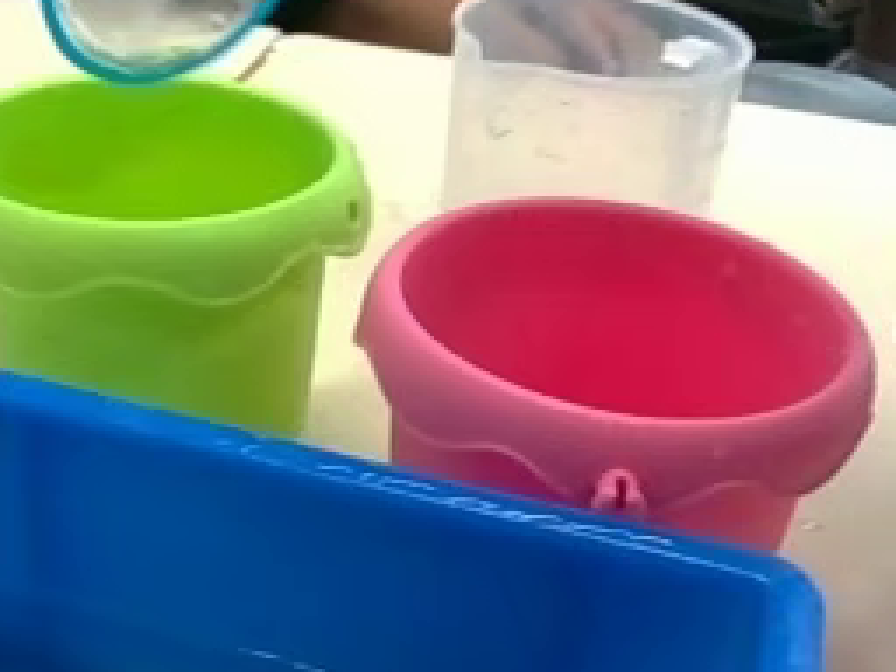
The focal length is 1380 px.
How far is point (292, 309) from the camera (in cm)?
35.0
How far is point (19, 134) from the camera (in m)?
0.360
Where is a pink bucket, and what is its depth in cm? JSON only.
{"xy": [614, 358], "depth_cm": 35.2}
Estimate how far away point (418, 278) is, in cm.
32.0
